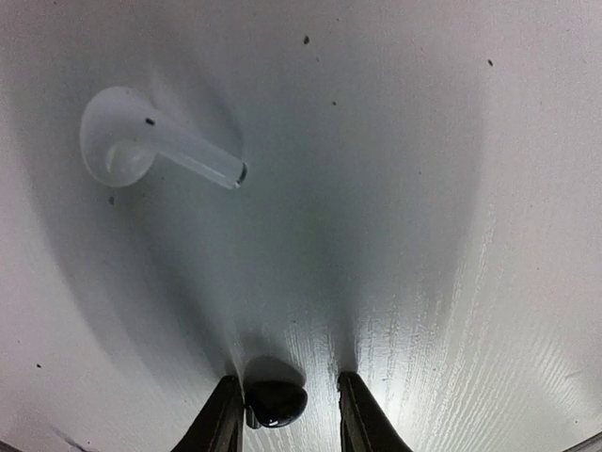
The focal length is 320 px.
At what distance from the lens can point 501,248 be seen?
69mm

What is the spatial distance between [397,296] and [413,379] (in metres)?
0.039

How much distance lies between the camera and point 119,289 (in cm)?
7.7

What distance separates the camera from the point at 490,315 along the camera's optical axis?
0.262ft

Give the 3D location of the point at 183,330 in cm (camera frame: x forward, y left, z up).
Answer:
(8.3, 3.1, -2.9)

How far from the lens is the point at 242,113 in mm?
57

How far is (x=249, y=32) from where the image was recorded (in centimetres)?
5.0

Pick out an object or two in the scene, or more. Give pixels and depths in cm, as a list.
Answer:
- black earbud (276, 402): 8.9 cm

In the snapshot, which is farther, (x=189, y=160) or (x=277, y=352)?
(x=277, y=352)

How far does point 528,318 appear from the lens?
0.081 m

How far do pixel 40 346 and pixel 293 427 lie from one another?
104 mm

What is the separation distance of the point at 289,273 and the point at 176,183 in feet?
0.104

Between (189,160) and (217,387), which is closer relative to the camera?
(189,160)

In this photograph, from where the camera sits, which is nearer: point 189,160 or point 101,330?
point 189,160

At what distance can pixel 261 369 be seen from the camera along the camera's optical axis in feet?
0.295

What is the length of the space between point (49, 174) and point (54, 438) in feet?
0.693

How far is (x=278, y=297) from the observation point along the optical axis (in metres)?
0.076

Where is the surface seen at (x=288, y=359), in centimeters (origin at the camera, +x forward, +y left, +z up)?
(8.7, 0.2, -3.8)
